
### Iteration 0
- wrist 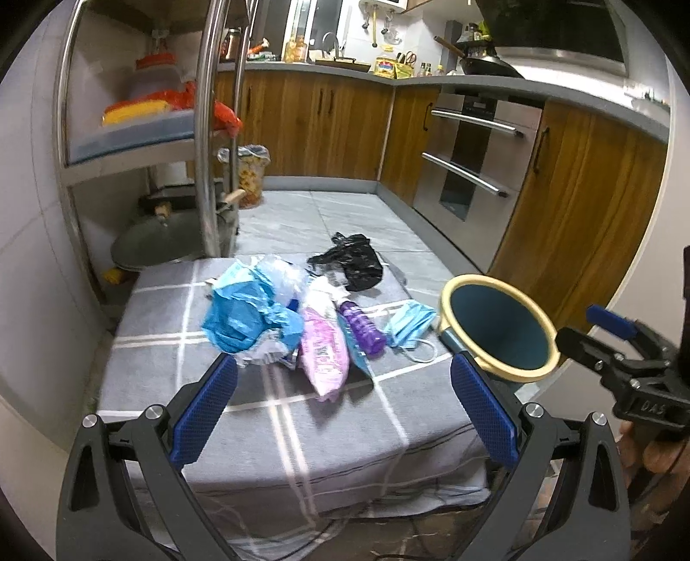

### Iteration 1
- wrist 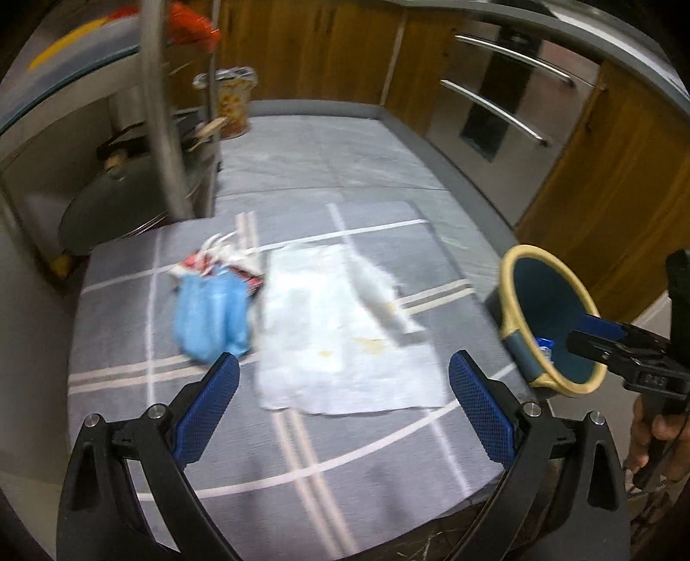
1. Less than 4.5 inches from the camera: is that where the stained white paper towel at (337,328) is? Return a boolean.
false
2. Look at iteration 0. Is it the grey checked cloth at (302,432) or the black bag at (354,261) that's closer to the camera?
the grey checked cloth
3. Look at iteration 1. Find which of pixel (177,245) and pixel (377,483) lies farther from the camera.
pixel (177,245)
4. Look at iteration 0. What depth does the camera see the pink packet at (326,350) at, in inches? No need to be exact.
11 inches
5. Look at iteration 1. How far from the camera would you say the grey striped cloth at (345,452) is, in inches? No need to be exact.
7 inches
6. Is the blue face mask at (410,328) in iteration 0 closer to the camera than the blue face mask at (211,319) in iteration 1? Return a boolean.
false
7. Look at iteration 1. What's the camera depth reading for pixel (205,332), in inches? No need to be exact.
8 inches
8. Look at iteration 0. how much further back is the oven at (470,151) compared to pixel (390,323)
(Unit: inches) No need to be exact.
17 inches
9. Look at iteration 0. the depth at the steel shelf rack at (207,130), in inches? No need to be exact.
14 inches
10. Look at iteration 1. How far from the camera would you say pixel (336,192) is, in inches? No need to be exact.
31 inches
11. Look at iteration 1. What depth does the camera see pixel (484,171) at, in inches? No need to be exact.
29 inches
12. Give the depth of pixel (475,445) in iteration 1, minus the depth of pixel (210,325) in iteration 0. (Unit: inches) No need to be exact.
-3 inches
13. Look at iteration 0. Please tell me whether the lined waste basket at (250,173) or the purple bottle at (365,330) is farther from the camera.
the lined waste basket
